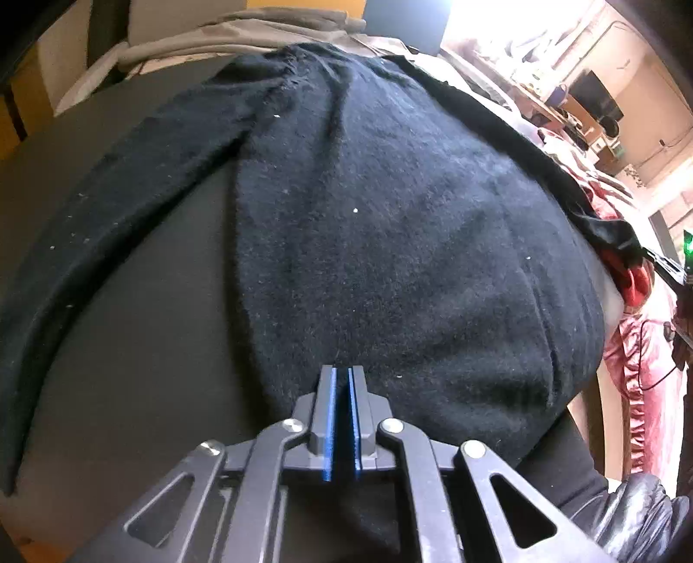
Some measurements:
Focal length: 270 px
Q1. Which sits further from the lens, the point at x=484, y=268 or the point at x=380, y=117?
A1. point at x=380, y=117

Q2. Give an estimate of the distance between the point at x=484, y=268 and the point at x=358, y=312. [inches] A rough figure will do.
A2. 4

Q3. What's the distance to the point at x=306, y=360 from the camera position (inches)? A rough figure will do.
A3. 5

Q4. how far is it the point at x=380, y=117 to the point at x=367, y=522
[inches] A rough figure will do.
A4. 12

